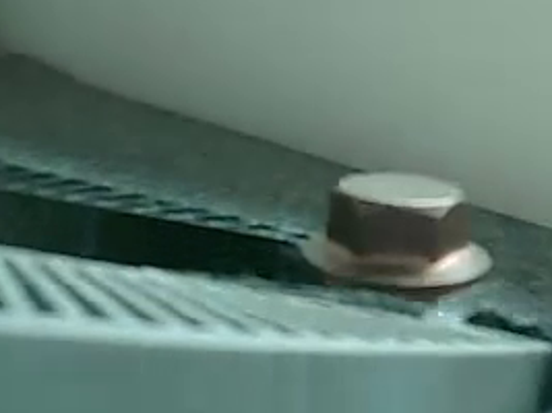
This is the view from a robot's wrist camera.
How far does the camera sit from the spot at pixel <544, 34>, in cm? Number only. 47.5
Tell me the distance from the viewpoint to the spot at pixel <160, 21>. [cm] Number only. 65.5
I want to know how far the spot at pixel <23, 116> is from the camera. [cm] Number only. 65.5
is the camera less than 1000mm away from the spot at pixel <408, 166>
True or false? True.
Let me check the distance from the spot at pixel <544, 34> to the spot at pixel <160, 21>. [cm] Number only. 28.0
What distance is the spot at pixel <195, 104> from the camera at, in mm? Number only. 660
